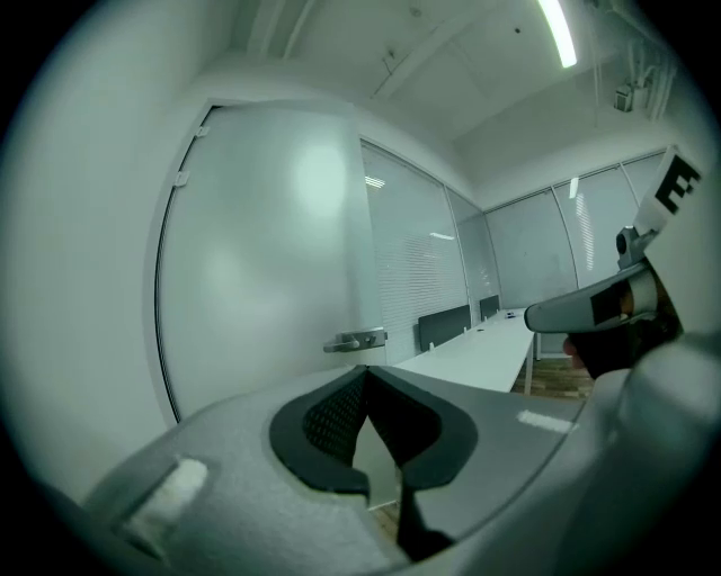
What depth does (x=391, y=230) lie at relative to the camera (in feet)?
3.533

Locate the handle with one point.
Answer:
(357, 339)

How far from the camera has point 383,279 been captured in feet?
3.231

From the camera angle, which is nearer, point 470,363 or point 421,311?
point 470,363

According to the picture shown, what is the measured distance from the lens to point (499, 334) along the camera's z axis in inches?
41.37

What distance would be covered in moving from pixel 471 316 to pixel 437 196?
1.238m

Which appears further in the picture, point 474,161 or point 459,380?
point 474,161

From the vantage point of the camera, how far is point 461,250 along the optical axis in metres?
1.549

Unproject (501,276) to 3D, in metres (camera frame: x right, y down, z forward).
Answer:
(2.022, -0.132, 2.060)

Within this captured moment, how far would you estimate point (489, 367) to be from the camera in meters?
0.646

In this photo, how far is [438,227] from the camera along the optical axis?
1.403 m

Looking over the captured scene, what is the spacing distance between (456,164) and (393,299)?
250.3 centimetres

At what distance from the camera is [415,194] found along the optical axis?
4.258 ft

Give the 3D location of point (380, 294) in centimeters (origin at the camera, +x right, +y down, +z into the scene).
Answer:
(10.2, 5.1, 95.9)

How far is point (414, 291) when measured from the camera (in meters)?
1.111

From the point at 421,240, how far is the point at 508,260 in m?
1.782

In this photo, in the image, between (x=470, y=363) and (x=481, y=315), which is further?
(x=481, y=315)

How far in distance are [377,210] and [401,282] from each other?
488mm
